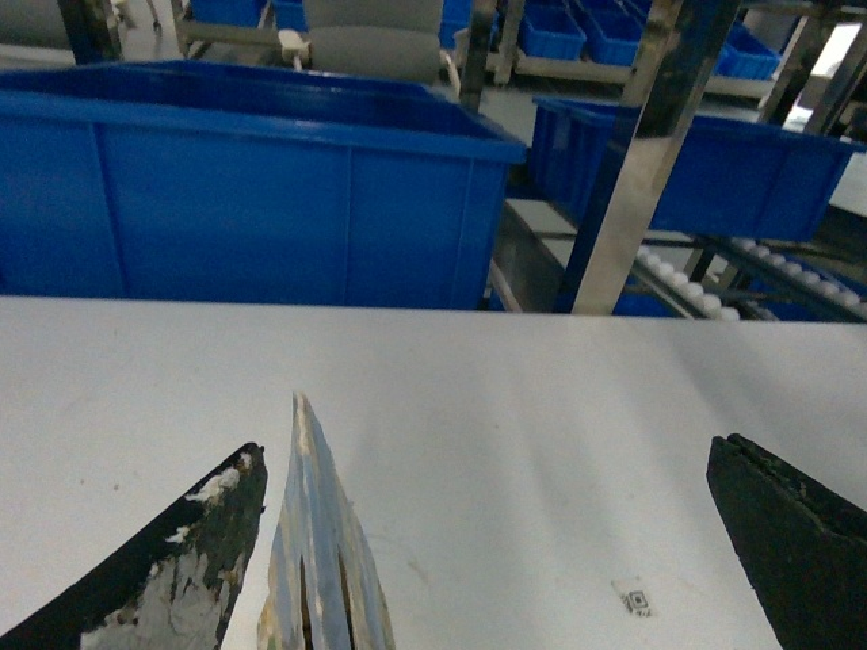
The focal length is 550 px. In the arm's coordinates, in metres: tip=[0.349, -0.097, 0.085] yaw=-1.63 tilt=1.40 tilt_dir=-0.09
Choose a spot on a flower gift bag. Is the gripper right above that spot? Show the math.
Flower gift bag: at (319, 555)
Where the gripper would land: below the picture
Offset right in the picture ≈ -0.034 m
Offset up in the picture ≈ 0.009 m
Picture right, in the arm's axes = (cos(yaw), sin(yaw)) = (cos(-1.63), sin(-1.63)) = (-0.059, -0.998)
Picture up, in the arm's axes = (-sin(yaw), cos(yaw)) = (0.998, -0.059)
Move = offset right · picture right + offset up · picture up = -0.034 · (-0.059, -0.998) + 0.009 · (0.998, -0.059) = (0.011, 0.033) m
Goal = tip + move = (0.349, -0.097) + (0.011, 0.033) = (0.360, -0.064) m
Distance to move = √(0.011² + 0.033²) = 0.035 m
Lined up (within 0.02 m)? 0.035 ≥ 0.02, so no
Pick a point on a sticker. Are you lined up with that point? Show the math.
Sticker: at (633, 596)
Where the gripper would land: below the picture
Offset right in the picture ≈ 0.115 m
Offset up in the picture ≈ 0.065 m
Picture right, in the arm's axes = (cos(yaw), sin(yaw)) = (cos(-1.63), sin(-1.63)) = (-0.059, -0.998)
Picture up, in the arm's axes = (-sin(yaw), cos(yaw)) = (0.998, -0.059)
Move = offset right · picture right + offset up · picture up = 0.115 · (-0.059, -0.998) + 0.065 · (0.998, -0.059) = (0.058, -0.119) m
Goal = tip + move = (0.349, -0.097) + (0.058, -0.119) = (0.407, -0.216) m
Distance to move = √(0.058² + (-0.119)²) = 0.132 m
Lined up (within 0.02 m)? 0.132 ≥ 0.02, so no
